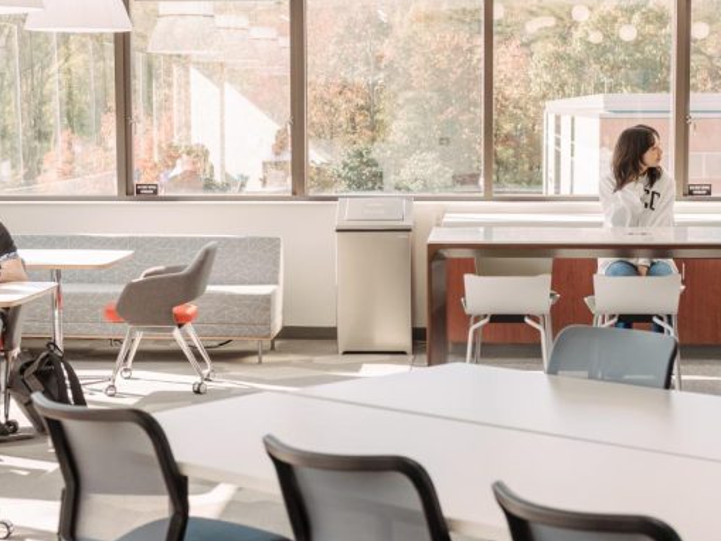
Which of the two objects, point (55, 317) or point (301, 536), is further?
point (55, 317)

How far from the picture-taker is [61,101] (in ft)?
36.7

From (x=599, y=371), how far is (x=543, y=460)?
1.34m

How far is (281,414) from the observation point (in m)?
4.25

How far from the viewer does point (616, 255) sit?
23.8ft

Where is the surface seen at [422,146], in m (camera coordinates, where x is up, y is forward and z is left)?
(0.94, 10.93, -0.47)

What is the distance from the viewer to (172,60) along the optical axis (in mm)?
11096

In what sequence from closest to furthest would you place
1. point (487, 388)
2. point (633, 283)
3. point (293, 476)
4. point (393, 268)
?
point (293, 476)
point (487, 388)
point (633, 283)
point (393, 268)

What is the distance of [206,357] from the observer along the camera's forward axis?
358 inches

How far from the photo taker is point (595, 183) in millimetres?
10787

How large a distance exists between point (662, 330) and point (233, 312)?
139 inches

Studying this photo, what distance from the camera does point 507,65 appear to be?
10800 mm

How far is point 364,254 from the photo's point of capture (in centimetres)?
1011

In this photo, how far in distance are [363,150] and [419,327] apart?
141 centimetres

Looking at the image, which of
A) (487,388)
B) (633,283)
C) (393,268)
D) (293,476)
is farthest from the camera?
(393,268)

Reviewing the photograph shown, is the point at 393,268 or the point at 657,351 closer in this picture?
the point at 657,351

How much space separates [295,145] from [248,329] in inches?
66.2

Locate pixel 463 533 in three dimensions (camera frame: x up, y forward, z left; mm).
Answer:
(-562, 3067, -221)

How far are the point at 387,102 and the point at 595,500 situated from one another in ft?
25.8

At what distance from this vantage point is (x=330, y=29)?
10.9 m

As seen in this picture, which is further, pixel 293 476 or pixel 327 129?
pixel 327 129

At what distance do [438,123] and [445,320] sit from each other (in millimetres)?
3778

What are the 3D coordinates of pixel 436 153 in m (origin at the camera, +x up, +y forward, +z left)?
(0.88, 10.93, -0.58)
